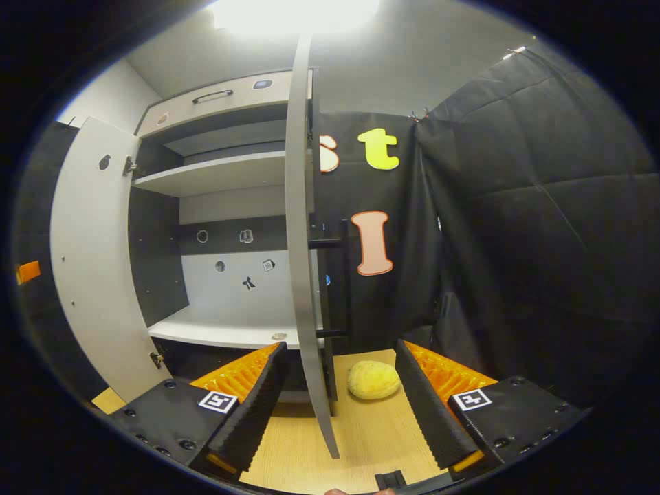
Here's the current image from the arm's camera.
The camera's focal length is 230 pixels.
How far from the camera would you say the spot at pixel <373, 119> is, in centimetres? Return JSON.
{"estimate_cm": 99.7}
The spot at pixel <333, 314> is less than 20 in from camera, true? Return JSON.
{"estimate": false}
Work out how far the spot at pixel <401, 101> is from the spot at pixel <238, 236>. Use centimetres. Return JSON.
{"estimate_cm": 124.4}
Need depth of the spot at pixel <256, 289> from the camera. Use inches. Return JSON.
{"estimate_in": 28.8}
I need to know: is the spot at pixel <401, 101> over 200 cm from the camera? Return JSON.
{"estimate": false}
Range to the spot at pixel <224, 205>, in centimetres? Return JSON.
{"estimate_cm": 70.2}
